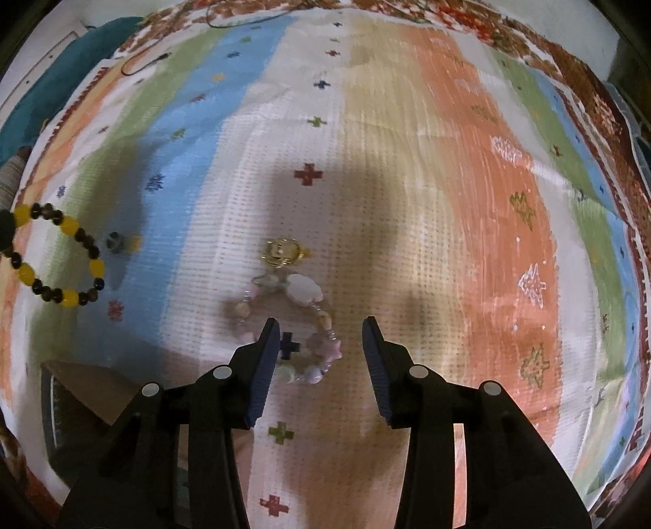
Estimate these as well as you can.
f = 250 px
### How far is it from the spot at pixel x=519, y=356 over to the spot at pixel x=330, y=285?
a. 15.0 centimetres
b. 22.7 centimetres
a

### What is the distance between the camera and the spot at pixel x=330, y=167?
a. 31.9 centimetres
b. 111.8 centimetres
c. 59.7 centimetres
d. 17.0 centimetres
d

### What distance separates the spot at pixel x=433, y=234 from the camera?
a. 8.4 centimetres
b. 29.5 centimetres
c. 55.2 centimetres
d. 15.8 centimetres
d

